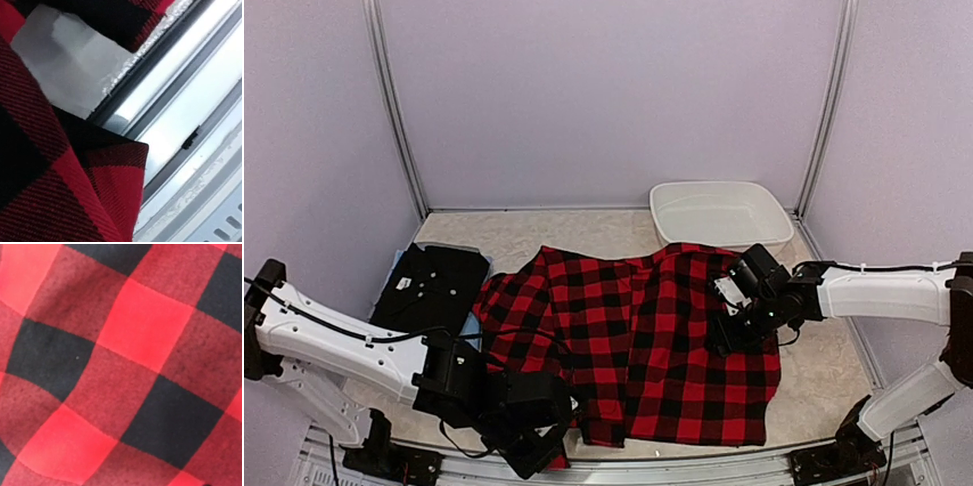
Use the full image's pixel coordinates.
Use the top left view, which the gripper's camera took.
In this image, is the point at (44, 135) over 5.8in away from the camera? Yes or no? No.
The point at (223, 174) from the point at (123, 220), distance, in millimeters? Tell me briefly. A string stretched from the point at (223, 174) to the point at (123, 220) would measure 85mm.
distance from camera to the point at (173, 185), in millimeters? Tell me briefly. The range from the camera to the point at (173, 185) is 149mm.
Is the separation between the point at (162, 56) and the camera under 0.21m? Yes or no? Yes.
